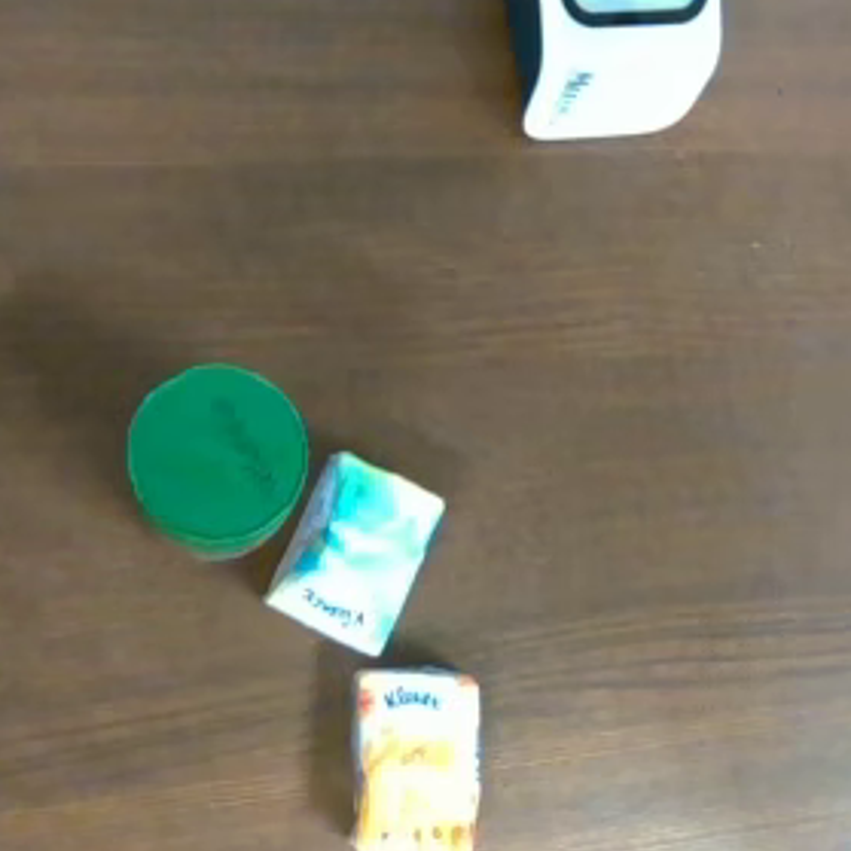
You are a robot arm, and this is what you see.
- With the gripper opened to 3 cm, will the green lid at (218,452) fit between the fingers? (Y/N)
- N
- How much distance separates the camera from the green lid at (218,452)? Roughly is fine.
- 36 cm
